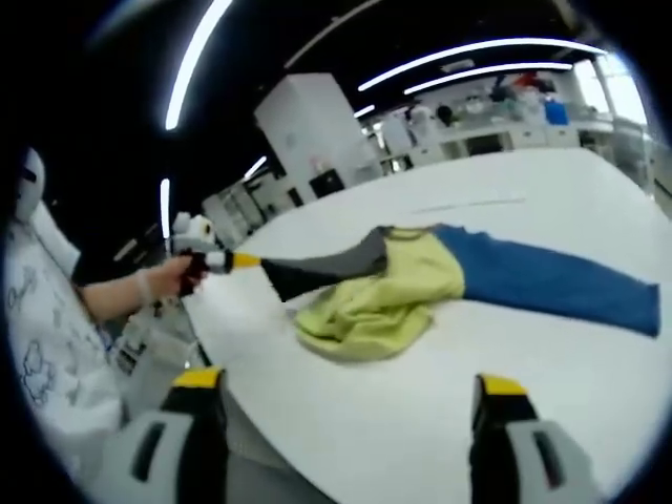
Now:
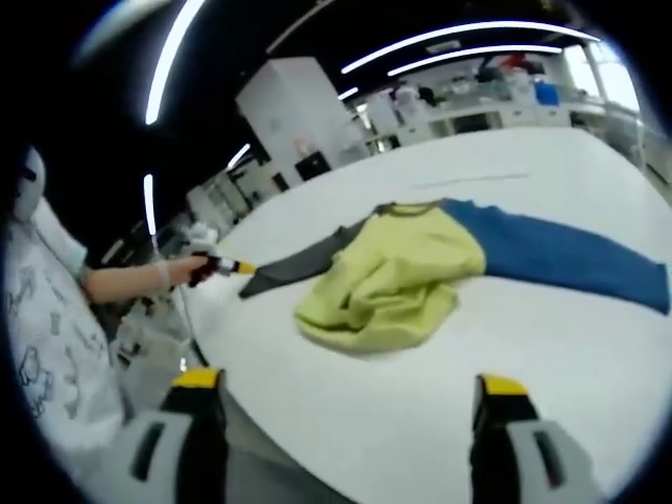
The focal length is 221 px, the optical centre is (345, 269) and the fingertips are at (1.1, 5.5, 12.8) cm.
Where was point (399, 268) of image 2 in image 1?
[383, 289]
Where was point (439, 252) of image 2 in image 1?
[423, 275]
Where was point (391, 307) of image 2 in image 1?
[368, 323]
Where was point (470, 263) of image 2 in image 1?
[450, 286]
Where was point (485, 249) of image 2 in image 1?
[466, 274]
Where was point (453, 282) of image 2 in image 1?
[431, 304]
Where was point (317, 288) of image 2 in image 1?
[313, 302]
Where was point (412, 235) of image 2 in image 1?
[401, 259]
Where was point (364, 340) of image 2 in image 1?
[344, 350]
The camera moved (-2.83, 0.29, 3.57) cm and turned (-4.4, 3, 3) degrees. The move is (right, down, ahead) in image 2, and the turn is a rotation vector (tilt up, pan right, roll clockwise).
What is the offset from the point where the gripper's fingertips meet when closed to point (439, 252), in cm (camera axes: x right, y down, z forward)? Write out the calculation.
In image 1: (423, 275)
Lens distortion: small
With the camera's turn undone = (423, 275) rotated by (4.4, -3, -3) degrees = (410, 254)
Shift in x = 410 - 439 = -29 px
Pixels from centre = 410 - 345 = 65 px
Depth = (focal length * move right - pixels from centre * move ahead) / shift = (221 * (-2.83) - 65 * 3.57) / (-29) = (-625.43 - 232.05) / (-29) = -857.48 / (-29) = 29.6 cm
Right of the camera ≈ 13.5 cm
Down from the camera ≈ -2.5 cm
Offset = (right, down, depth) - fingertips = (13.5, -2.5, 29.6) - (1.1, 5.5, 12.8) = (12.4, -8.0, 16.8) cm
Would the fingertips close on that exact spot? no
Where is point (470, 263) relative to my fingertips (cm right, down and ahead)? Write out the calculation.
In image 1: (450, 286)
Lens distortion: too large to triangulate
Depth ≈ 23.4 cm
Right of the camera ≈ 15.0 cm
Down from the camera ≈ -0.8 cm
Offset = (right, down, depth) - fingertips = (15.0, -0.8, 23.4) - (1.1, 5.5, 12.8) = (13.9, -6.3, 10.6) cm
Would the fingertips close on that exact spot? no
